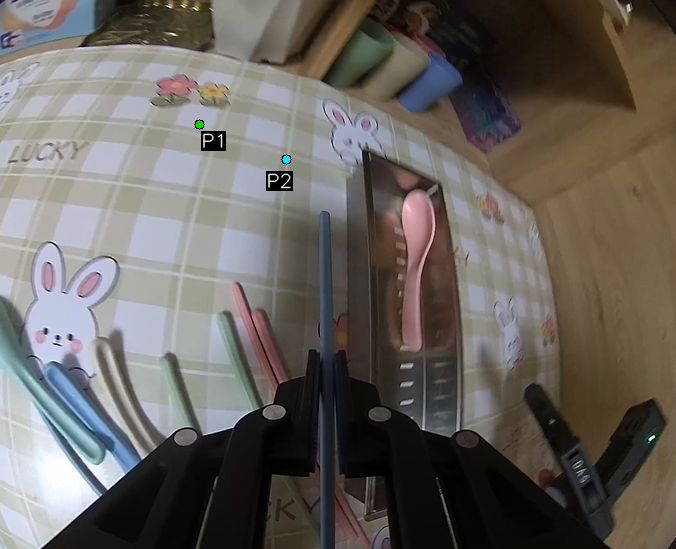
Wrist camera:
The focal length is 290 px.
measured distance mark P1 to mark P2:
8.6 centimetres.
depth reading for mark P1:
20.3 centimetres.
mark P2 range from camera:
23.5 centimetres.
